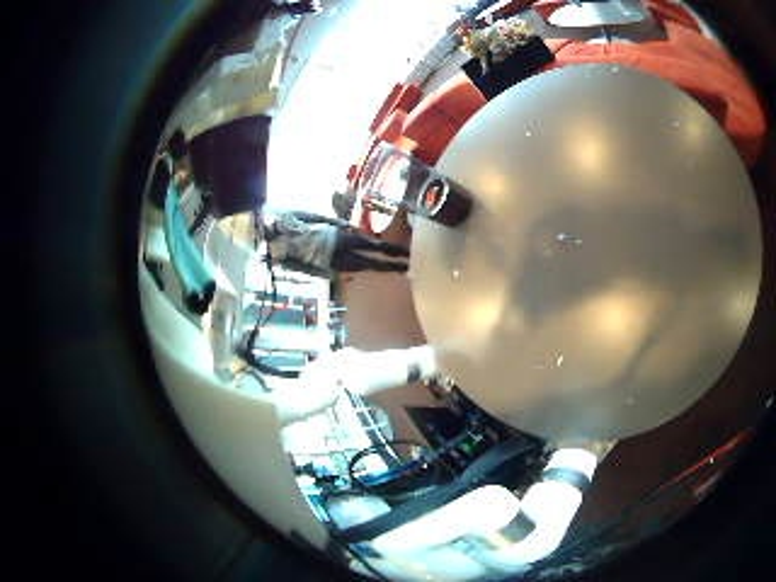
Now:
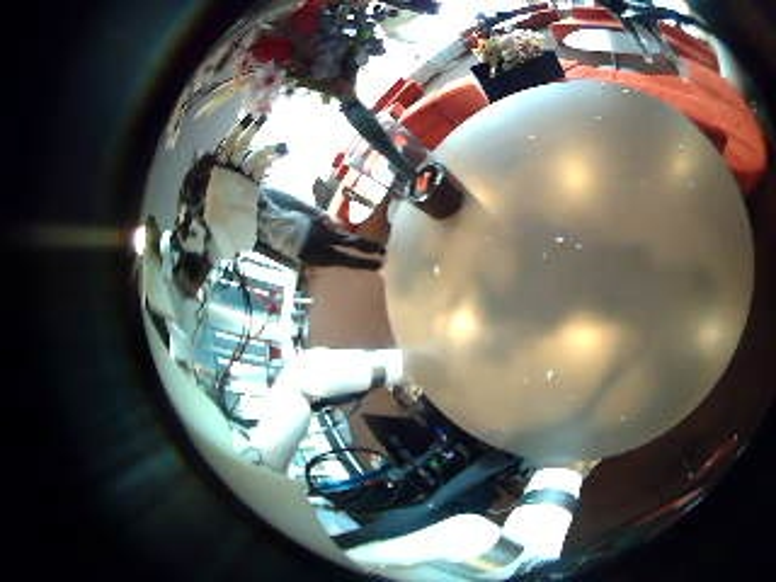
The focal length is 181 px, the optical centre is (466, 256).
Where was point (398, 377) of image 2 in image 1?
[432, 370]
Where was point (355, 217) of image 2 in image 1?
[377, 225]
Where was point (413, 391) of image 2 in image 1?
[446, 382]
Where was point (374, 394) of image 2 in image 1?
[412, 389]
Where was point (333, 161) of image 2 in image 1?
[347, 173]
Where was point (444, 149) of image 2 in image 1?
[449, 155]
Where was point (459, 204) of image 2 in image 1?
[469, 210]
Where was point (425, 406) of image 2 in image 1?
[457, 395]
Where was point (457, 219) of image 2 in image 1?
[468, 224]
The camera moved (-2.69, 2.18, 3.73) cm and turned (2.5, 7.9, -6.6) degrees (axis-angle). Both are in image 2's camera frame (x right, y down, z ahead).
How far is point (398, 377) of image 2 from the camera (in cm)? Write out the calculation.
Same point in image 1: (432, 370)
Lens distortion: too large to triangulate
Depth by eye ≈ 38.2 cm
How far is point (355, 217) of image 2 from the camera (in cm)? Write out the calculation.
Same point in image 1: (377, 225)
Lens distortion: too large to triangulate
Depth by eye ≈ 164.0 cm
